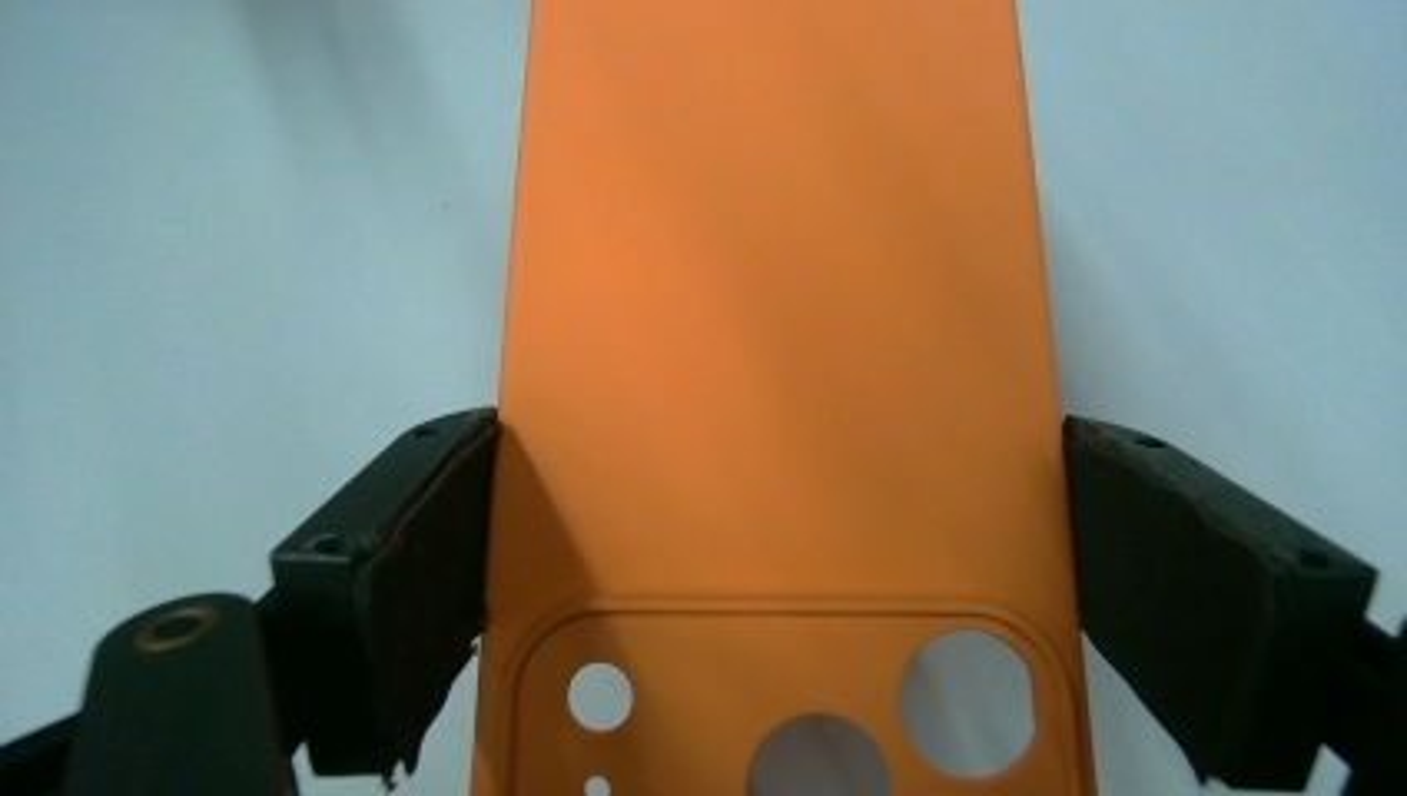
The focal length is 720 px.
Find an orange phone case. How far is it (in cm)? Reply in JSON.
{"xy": [778, 489], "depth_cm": 8.2}
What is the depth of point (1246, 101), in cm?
17.8
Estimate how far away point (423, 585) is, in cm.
6.8
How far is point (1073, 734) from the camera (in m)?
0.077
